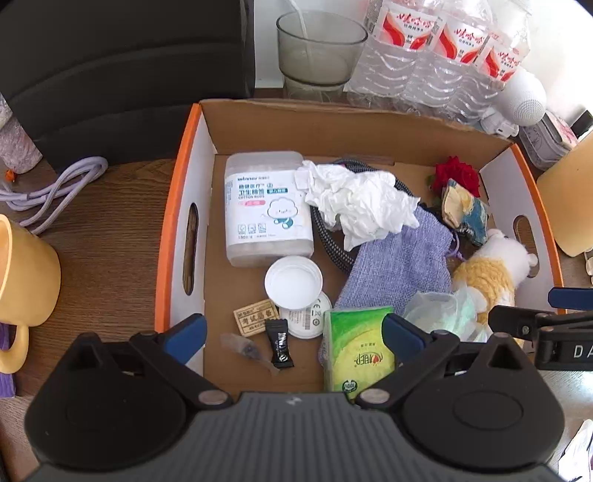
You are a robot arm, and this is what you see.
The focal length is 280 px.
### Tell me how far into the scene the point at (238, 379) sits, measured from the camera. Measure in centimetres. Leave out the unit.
19.3

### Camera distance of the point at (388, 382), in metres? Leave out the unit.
0.064

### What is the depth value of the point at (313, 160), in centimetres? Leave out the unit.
26.1

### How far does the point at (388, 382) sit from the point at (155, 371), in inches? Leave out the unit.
2.6

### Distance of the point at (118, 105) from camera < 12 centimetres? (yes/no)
No.

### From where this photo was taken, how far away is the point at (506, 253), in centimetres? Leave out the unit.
19.6

